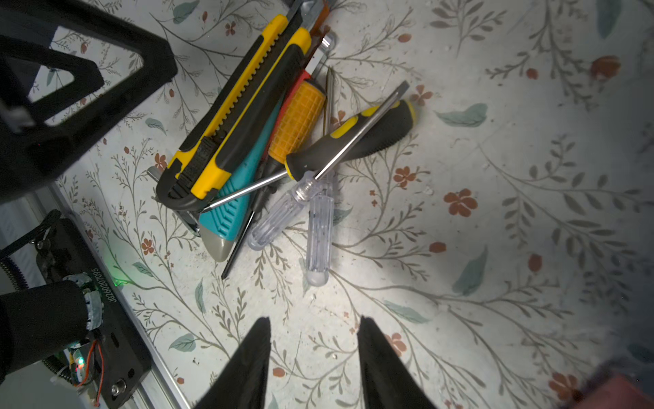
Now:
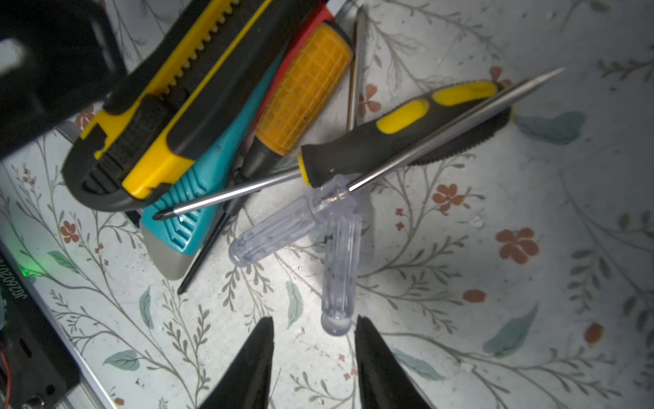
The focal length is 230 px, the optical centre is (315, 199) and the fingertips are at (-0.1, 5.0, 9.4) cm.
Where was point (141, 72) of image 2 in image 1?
[199, 126]
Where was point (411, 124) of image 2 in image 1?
[348, 131]
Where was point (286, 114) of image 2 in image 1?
[286, 137]
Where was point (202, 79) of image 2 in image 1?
[234, 123]
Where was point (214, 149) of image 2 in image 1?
[242, 165]
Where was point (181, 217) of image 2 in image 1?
[224, 214]
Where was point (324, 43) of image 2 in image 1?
[305, 92]
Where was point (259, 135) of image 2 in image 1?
[270, 153]
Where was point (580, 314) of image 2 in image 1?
[520, 248]
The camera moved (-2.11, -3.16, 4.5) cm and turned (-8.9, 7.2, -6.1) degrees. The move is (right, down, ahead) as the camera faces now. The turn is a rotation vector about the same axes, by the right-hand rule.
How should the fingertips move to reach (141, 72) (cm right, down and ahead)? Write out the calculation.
In image 1: (199, 126)
Lens distortion: small
Corrected for the turn = (199, 126) rotated by (8.9, -7.2, 6.1) degrees = (162, 61)
Shift in x = 162 − 141 = 21 px
Pixels from centre = 162 − 315 = -153 px
Depth = (focal length × move right − pixels from centre × move ahead) ÷ shift = (230 × (-2.11) − (-153) × 4.5) ÷ 21 = (-485.3 − (-688.5)) ÷ 21 = 203.2 ÷ 21 = 9.7 cm
Right of the camera ≈ -7.4 cm
Down from the camera ≈ -5.1 cm
From the fingertips = (right, down, depth) − fingertips = (-7.4, -5.1, 9.7) − (-0.1, 5.0, 9.4) = (-7.3, -10.1, 0.3) cm
Would closing now pinch that exact spot? no
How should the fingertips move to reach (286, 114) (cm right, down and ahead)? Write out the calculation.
In image 1: (286, 137)
Lens distortion: small
Corrected for the turn = (286, 137) rotated by (8.9, -7.2, 6.1) degrees = (263, 90)
Shift in y = 90 − 114 = -24 px
Pixels from centre = 90 − 199 = -109 px
Depth = (focal length × move down − pixels from centre × move ahead) ÷ shift = (230 × (-3.16) − (-109) × 4.5) ÷ (-24) = (-726.8 − (-490.5)) ÷ (-24) = -236.3 ÷ (-24) = 9.8 cm
Right of the camera ≈ -1.2 cm
Down from the camera ≈ -3.5 cm
From the fingertips = (right, down, depth) − fingertips = (-1.2, -3.5, 9.8) − (-0.1, 5.0, 9.4) = (-1.1, -8.5, 0.4) cm
Would closing now pinch that exact spot? no
